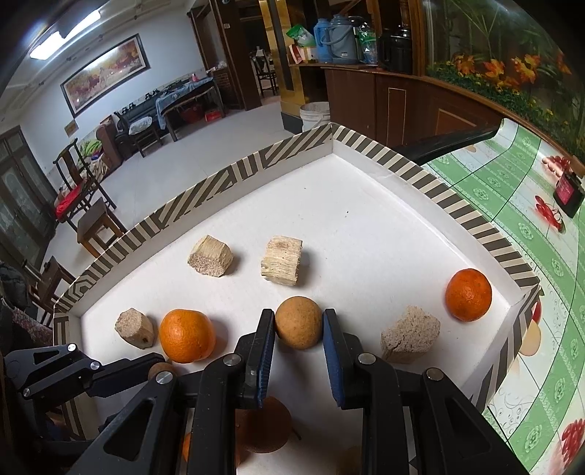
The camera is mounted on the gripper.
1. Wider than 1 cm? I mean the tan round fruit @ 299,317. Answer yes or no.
Yes
